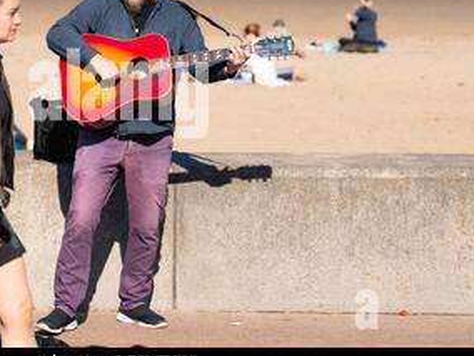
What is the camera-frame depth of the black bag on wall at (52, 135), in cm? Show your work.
Edges: (54, 100), (54, 163)
Physical span across the view ≈ 27.6 cm
Apparent span = 163 − 100 = 63 px
Focal length ≈ 1730 px
Distance from the camera = focal length × physical span ÷ apparent span = 1730 × 27.6 ÷ 63 = 757.9 cm
